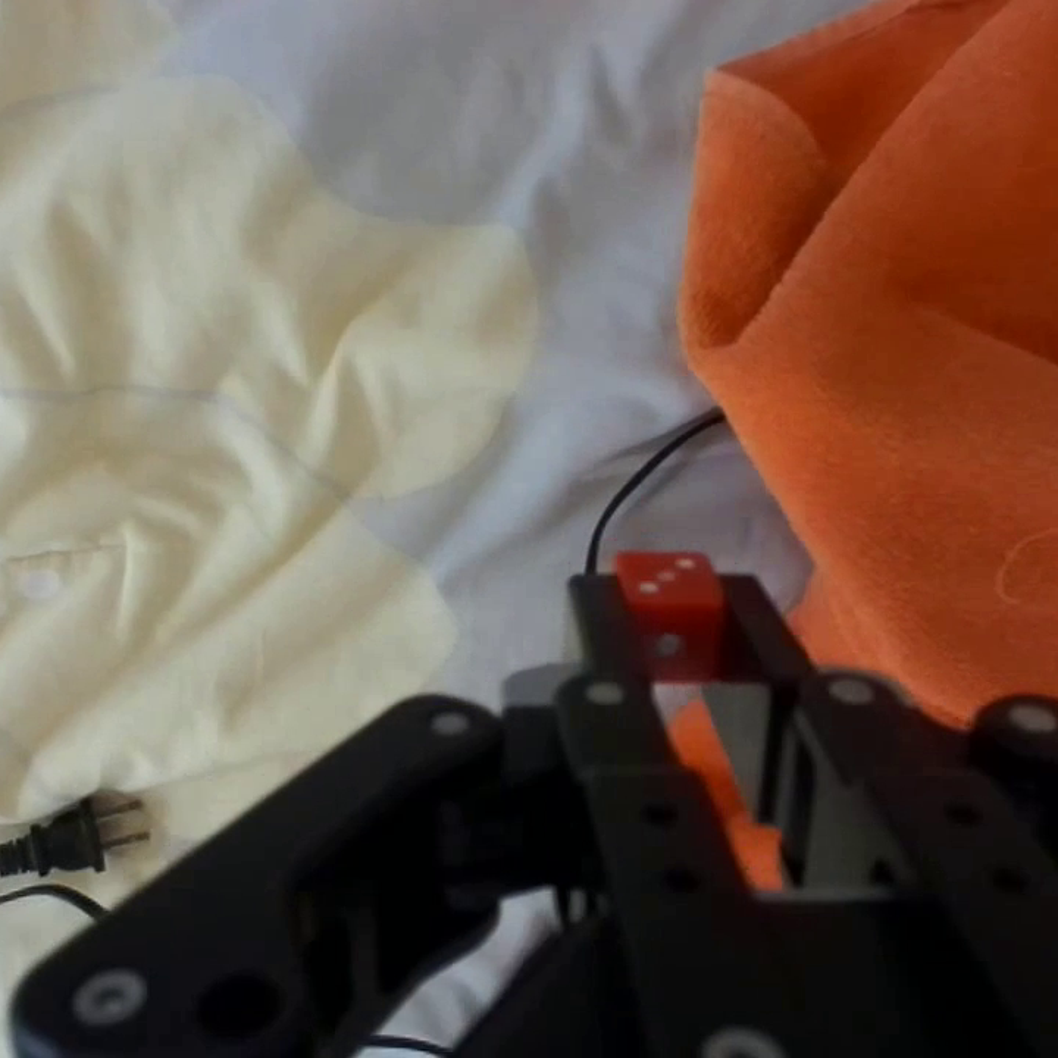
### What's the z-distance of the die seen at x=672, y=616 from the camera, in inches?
Measured from the camera, the die seen at x=672, y=616 is 6.0 inches away.

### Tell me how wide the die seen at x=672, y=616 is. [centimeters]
In reality, the die seen at x=672, y=616 is 1.4 centimeters wide.

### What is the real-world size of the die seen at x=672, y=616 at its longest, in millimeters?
Tip to tip, the die seen at x=672, y=616 measures about 21 millimeters.

